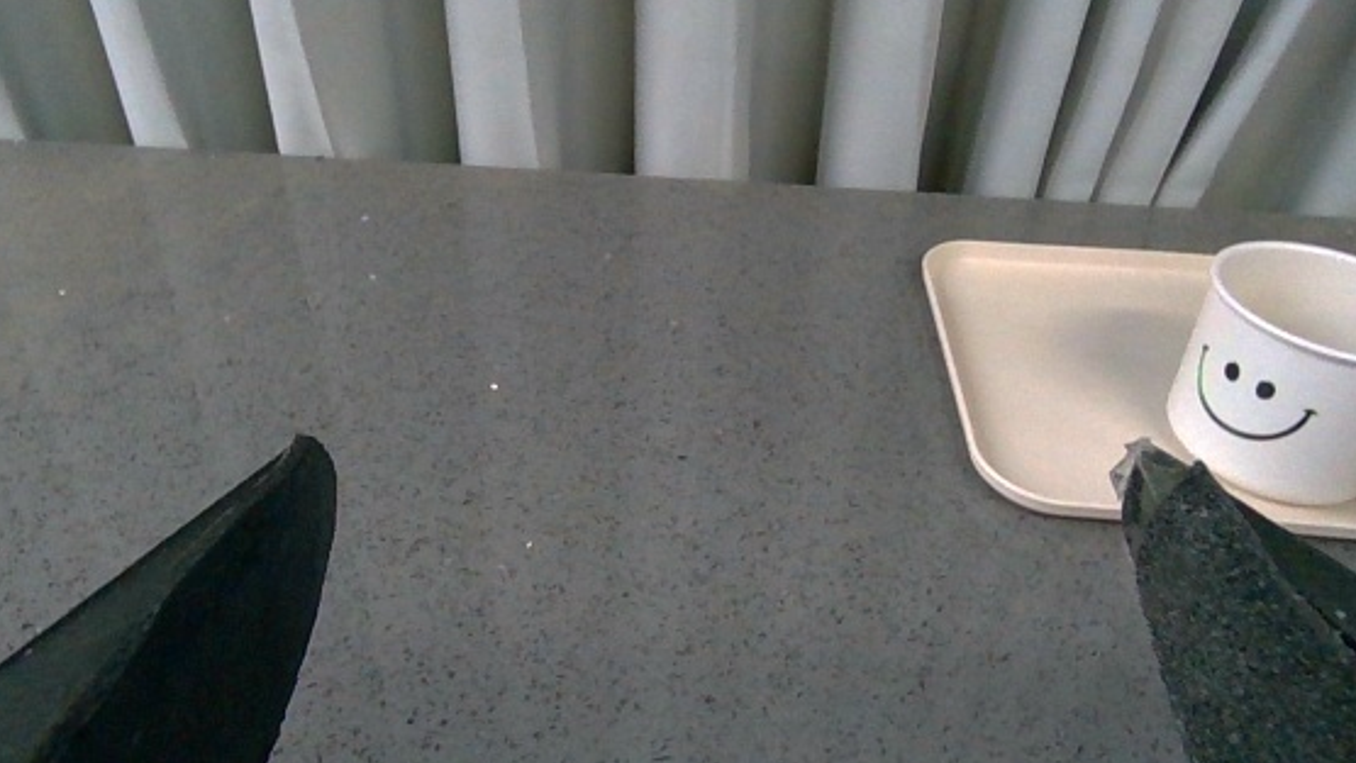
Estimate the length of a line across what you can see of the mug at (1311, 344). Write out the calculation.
Actual size ≈ 11.5 cm
Edges: (1263, 495), (1341, 251)
Size in pixels = √((1341 − 1263)² + (495 − 251)²) = 256 px
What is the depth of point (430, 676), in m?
0.345
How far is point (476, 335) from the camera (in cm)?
53.0
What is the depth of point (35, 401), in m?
0.479
